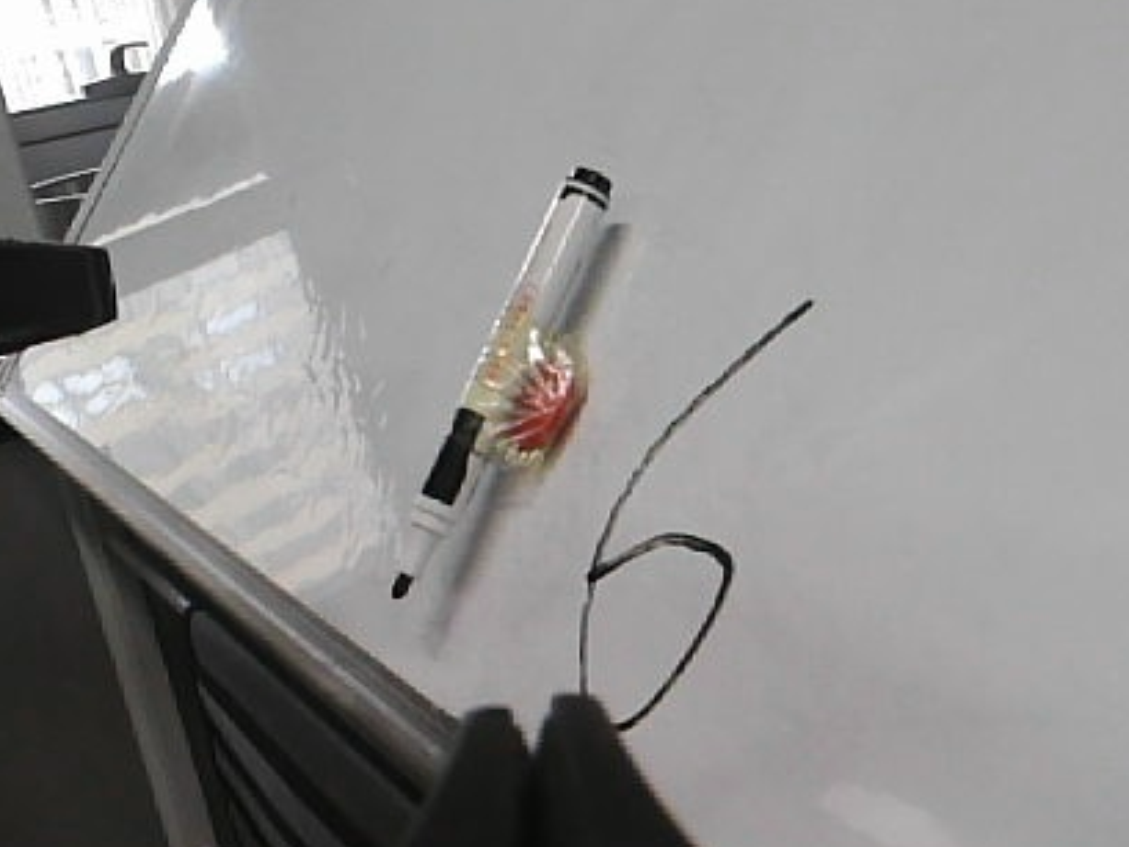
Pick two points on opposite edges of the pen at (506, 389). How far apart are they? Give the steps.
Physical size ≈ 3.1 cm
Endpoints: (473, 374), (568, 418)
Size in the image = √((568 - 473)² + (418 - 374)²) = 105 px
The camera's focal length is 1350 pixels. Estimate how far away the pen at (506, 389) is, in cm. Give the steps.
Depth = focal length × physical size / size in the image = 1350 × 3.1 / 105 = 39.9 cm
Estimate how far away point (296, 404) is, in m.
0.550
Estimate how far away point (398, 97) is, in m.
0.585
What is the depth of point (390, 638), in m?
0.426
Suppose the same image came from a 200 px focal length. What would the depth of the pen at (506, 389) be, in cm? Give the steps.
Depth = focal length × physical size / size in the image = 200 × 3.1 / 105 = 5.9 cm
